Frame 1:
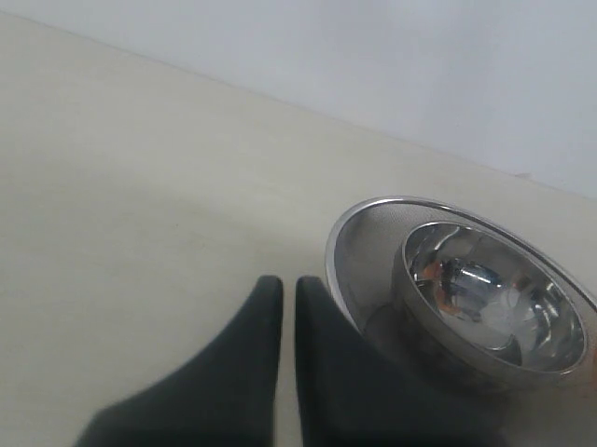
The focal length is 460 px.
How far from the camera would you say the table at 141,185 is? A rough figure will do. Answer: About 41 centimetres.
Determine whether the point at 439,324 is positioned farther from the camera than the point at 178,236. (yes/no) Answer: No.
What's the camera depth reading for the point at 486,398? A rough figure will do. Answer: About 26 centimetres.
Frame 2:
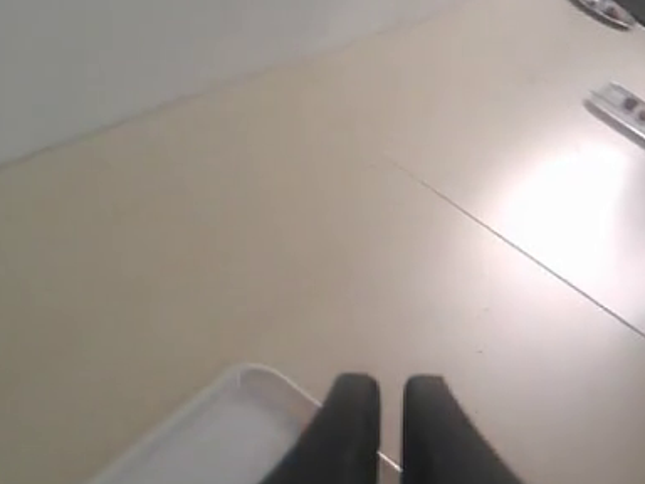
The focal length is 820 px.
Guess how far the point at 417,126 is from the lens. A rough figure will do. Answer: About 98 centimetres.
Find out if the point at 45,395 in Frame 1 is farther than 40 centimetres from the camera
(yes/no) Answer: No.
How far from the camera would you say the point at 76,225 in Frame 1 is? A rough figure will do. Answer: About 35 centimetres.
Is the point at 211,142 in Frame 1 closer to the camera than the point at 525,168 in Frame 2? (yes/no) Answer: Yes.
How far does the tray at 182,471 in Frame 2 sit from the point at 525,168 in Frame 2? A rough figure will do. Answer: About 65 centimetres.
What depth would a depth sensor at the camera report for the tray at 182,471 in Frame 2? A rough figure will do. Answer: About 51 centimetres.
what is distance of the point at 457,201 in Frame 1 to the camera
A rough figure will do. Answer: About 57 centimetres.
